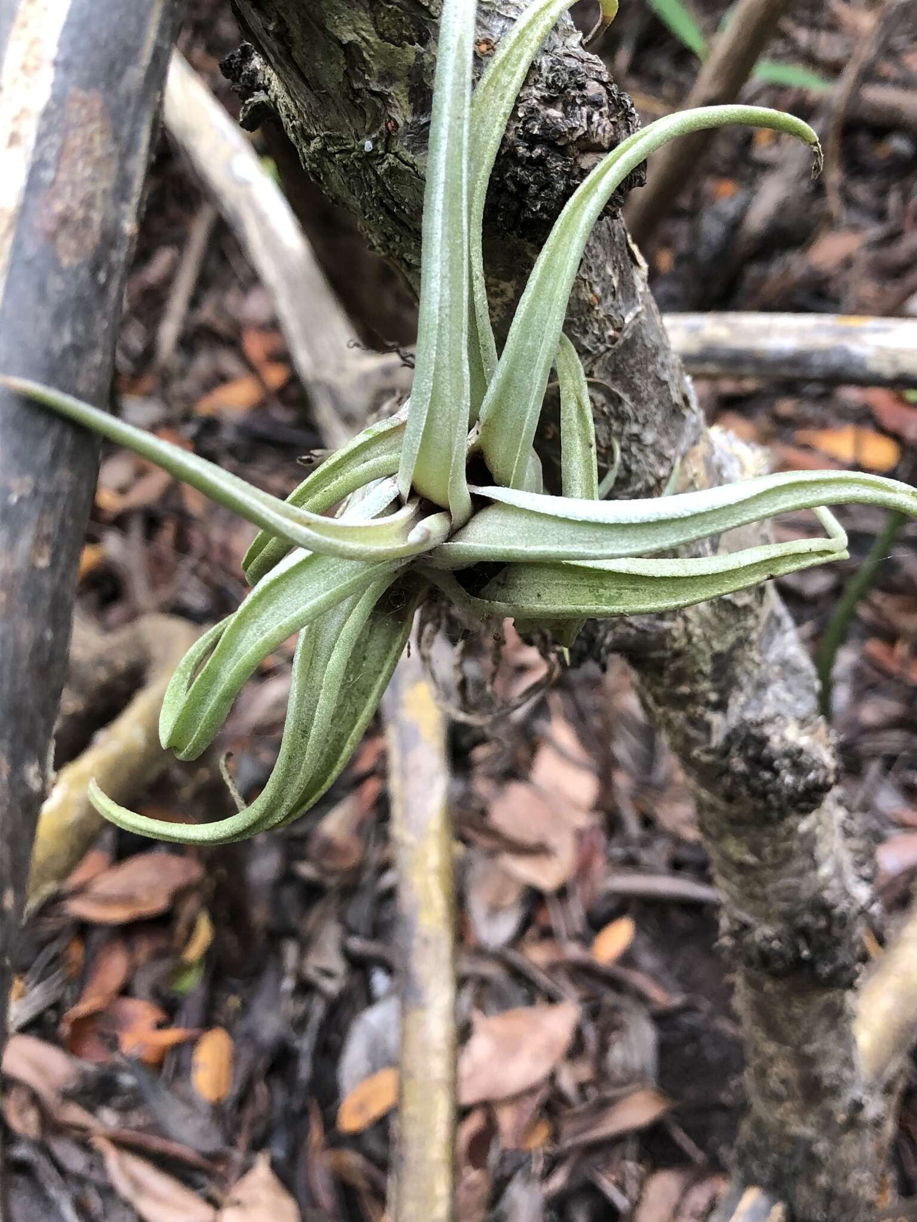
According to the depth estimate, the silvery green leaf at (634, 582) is 0.246 m from the camera.
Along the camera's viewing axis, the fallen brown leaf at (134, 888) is 0.613 m out.
